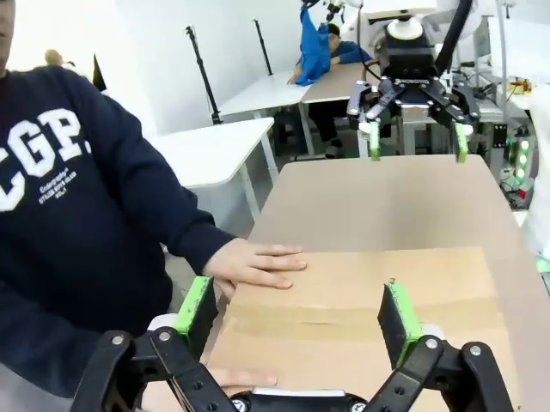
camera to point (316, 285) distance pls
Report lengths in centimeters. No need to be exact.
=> Estimated at 40 cm.
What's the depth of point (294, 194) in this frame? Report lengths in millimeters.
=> 798 mm from the camera.
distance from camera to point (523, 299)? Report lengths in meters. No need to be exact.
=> 0.38 m, roughly.
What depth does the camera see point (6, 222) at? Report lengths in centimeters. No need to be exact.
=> Around 30 cm.
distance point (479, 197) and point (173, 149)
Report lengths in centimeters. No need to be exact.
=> Around 127 cm.
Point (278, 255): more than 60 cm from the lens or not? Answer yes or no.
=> no
